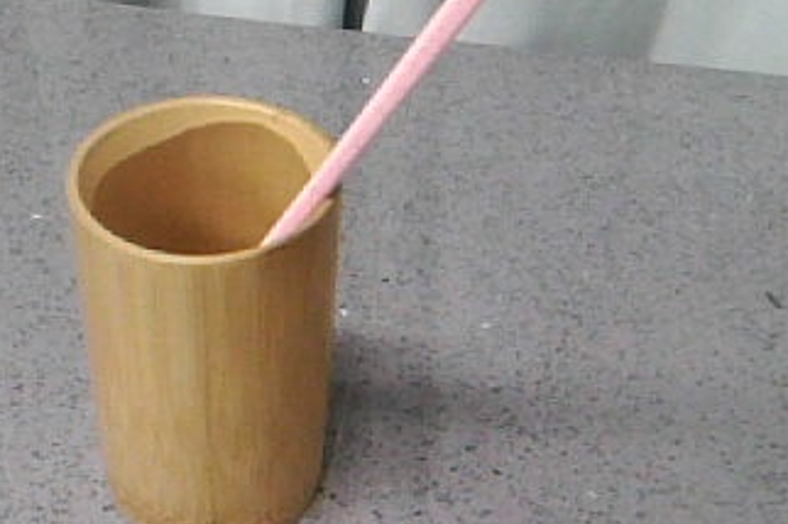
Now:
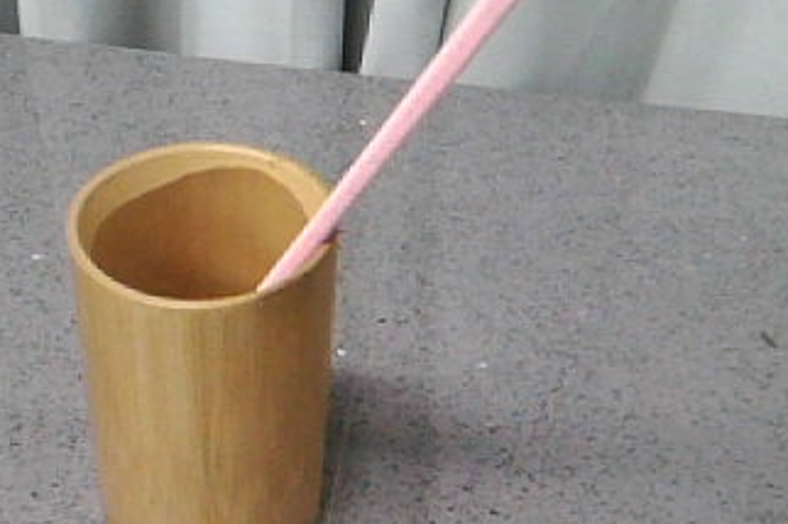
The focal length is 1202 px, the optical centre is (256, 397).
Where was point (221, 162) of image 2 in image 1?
[222, 117]
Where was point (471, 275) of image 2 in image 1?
[474, 235]
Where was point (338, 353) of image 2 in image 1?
[341, 313]
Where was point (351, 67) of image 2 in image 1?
[354, 25]
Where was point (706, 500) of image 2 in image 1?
[709, 460]
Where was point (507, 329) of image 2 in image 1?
[511, 289]
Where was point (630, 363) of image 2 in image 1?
[634, 323]
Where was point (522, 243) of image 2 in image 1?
[526, 203]
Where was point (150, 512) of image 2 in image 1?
[152, 471]
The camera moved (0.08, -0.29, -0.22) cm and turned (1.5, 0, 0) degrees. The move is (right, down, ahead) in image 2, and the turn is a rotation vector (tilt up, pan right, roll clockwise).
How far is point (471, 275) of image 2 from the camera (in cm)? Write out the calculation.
Match in image 1: (474, 235)
Lens distortion: small
With the camera's turn undone = (474, 235) rotated by (-1.5, 0, 0) degrees = (473, 267)
Shift in y = 267 - 275 = -8 px, too small to triangulate
Depth by eye ≈ 54.4 cm
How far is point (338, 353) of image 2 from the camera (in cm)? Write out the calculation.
Match in image 1: (341, 313)
Lens distortion: small
With the camera's turn undone = (341, 313) rotated by (-1.5, 0, 0) degrees = (341, 345)
Shift in y = 345 - 353 = -8 px, too small to triangulate
Depth by eye ≈ 50.2 cm
